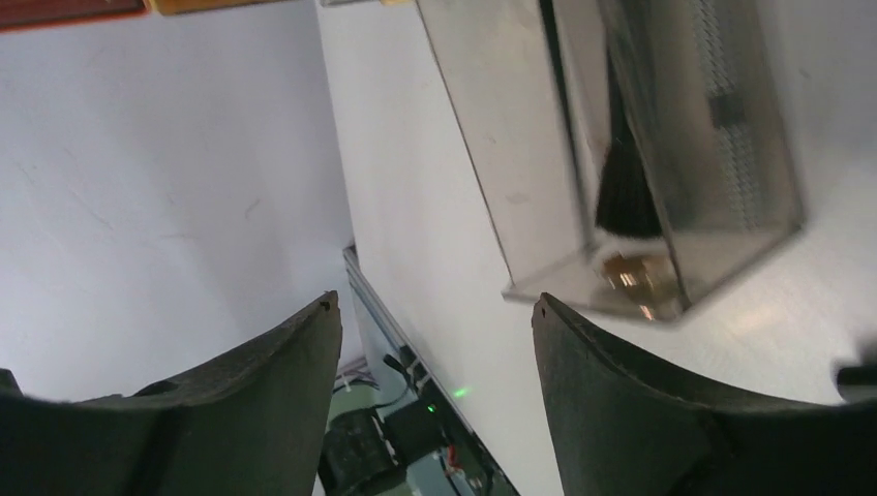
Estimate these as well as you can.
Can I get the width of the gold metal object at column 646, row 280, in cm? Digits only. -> 2.2
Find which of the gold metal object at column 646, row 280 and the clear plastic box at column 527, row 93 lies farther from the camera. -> clear plastic box
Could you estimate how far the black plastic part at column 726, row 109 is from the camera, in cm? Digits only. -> 13.4
